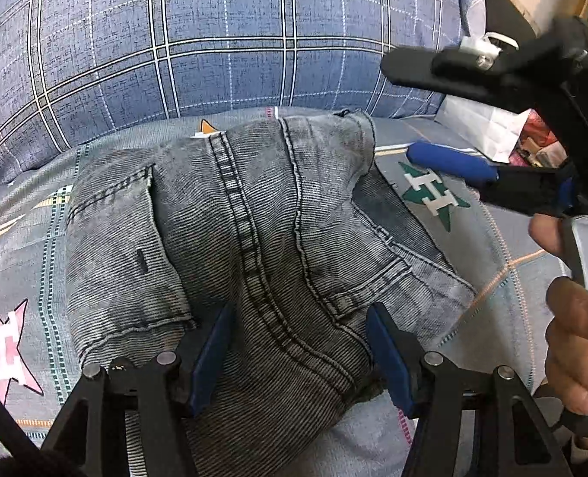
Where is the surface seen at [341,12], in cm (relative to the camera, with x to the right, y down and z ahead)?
(5.9, -28.6, 24.2)

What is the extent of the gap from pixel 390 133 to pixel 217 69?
0.244 metres

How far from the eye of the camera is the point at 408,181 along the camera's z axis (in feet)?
0.880

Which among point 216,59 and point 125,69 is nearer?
point 125,69

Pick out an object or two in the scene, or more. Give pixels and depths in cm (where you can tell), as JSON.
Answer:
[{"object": "large blue plaid pillow", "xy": [213, 38], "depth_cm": 21.5}, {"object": "folded grey washed-denim pants", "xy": [256, 245]}]

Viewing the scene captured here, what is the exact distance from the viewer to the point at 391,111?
1.276ft

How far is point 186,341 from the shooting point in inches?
3.33

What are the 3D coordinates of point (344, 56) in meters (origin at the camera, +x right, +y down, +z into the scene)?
(0.066, -0.240, 0.287)

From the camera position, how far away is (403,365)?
0.075 metres

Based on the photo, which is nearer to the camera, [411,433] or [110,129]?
[411,433]

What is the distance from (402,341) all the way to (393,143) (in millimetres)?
300

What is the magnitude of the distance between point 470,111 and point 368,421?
51.5cm

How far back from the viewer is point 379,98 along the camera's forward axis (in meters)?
0.358

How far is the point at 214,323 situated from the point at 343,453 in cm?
11.1

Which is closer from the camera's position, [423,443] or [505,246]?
[423,443]

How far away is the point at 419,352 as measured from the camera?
0.080 meters

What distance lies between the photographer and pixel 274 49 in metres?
0.252

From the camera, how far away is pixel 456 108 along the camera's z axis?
0.398m
